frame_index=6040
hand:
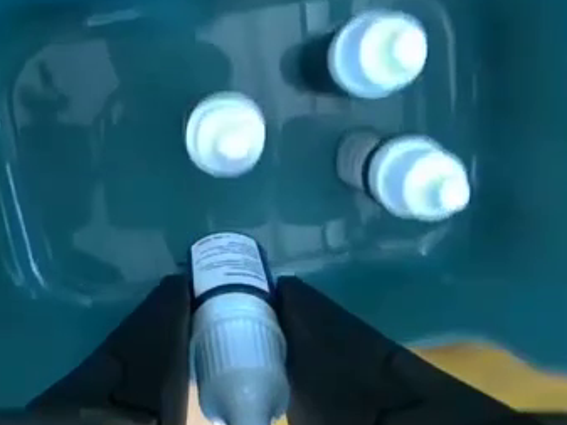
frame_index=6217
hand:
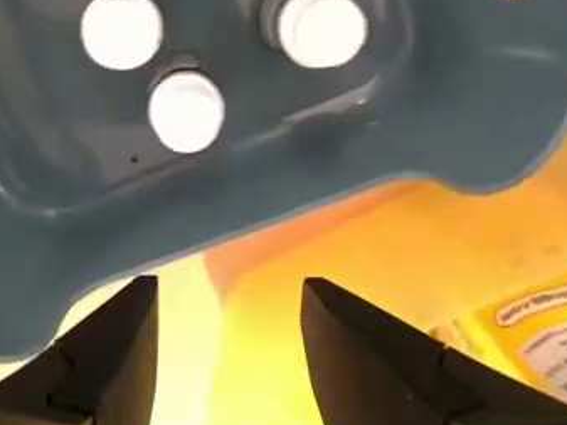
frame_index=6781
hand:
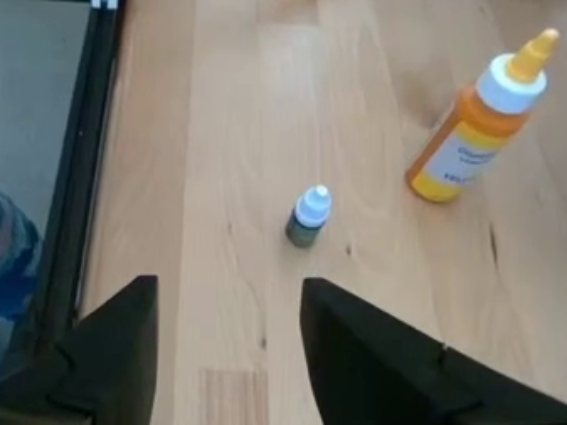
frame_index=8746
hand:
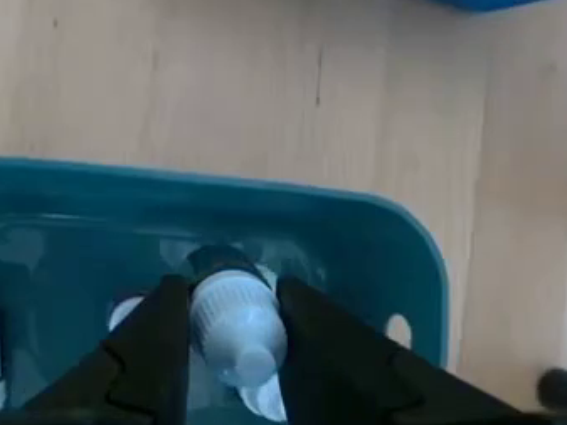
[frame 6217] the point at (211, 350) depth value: 0.20 metres.
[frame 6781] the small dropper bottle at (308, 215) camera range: 0.30 metres.
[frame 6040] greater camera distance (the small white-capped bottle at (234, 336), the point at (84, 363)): The small white-capped bottle at (234, 336).
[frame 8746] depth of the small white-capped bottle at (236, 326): 0.09 metres.
